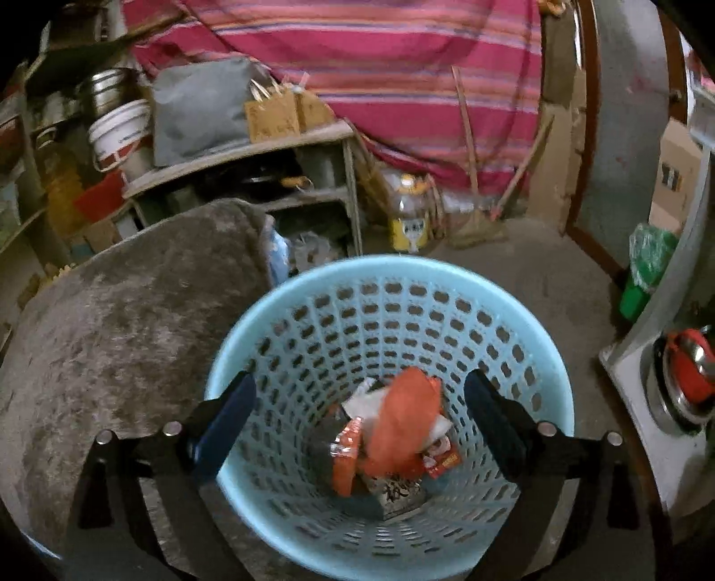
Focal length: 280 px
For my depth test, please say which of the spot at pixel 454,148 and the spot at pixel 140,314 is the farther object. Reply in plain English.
The spot at pixel 454,148, by depth.
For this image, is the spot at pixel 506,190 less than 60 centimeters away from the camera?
No.
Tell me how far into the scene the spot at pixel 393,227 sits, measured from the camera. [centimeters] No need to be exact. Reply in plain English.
Maybe 105 centimeters.
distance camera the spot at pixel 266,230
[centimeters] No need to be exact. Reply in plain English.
49 centimeters, roughly.
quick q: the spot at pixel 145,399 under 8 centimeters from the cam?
No.
